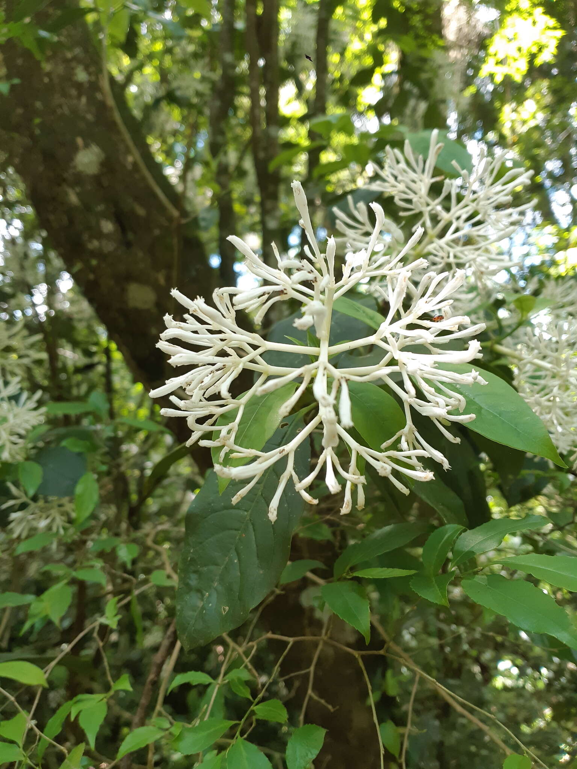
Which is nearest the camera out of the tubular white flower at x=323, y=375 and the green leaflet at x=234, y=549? tubular white flower
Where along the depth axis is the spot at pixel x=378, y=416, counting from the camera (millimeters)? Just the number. 192
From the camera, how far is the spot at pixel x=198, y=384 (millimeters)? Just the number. 195
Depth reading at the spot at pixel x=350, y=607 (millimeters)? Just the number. 208
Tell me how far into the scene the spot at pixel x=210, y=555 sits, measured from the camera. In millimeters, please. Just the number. 218
